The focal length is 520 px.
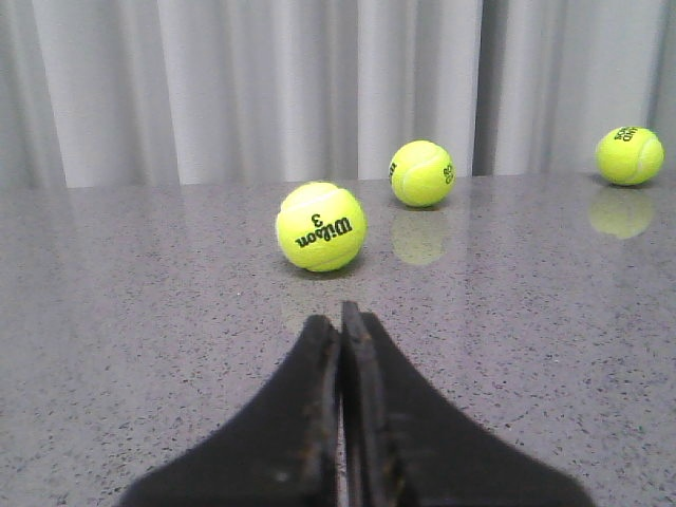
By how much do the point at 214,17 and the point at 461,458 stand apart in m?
0.64

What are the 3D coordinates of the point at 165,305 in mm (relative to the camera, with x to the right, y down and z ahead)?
(-119, 52, 356)

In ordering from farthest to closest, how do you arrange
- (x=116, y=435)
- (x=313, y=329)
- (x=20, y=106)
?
(x=20, y=106) → (x=116, y=435) → (x=313, y=329)

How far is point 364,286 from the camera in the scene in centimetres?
37.3

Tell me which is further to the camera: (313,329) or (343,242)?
(343,242)

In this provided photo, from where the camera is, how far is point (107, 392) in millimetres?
268

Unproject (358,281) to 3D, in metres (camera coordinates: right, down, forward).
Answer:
(0.014, 0.038, 0.380)

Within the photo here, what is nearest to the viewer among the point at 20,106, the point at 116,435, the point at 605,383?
the point at 116,435

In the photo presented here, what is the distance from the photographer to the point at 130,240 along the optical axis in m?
0.48

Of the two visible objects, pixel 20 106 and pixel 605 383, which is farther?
pixel 20 106

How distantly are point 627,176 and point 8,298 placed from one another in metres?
0.60

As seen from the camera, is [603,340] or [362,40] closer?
[603,340]

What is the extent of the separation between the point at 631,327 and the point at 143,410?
0.28m

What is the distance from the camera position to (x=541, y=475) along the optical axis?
6.0 cm

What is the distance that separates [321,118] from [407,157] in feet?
0.57

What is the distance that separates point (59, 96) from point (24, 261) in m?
0.27

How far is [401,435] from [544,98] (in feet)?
2.19

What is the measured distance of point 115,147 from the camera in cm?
66.6

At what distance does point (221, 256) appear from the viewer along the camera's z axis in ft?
1.43

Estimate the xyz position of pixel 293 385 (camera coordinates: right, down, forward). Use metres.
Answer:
(-0.008, 0.026, 0.086)

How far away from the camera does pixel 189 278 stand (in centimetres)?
39.6

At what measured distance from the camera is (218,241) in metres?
0.47

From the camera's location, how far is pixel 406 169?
0.52 metres
